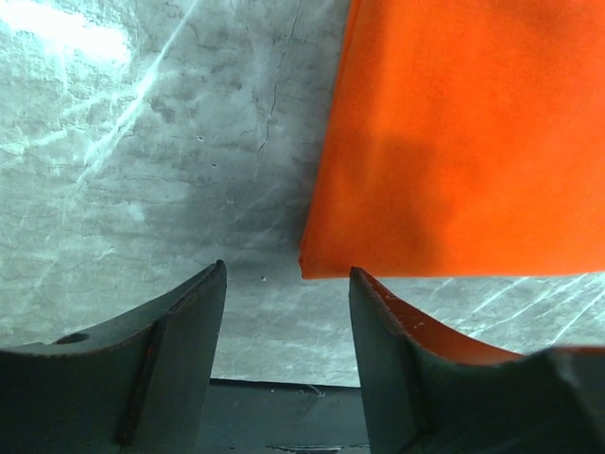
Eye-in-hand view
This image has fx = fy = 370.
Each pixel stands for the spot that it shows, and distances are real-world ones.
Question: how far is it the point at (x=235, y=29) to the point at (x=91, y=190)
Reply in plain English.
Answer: The straight-line distance between the point at (x=235, y=29) and the point at (x=91, y=190) is 7.3 cm.

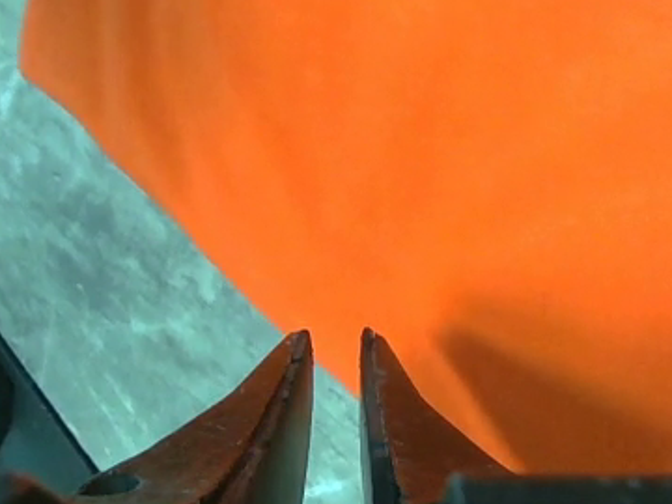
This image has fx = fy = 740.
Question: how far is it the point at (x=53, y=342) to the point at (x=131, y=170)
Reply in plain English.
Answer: The straight-line distance between the point at (x=53, y=342) and the point at (x=131, y=170) is 13.4 cm.

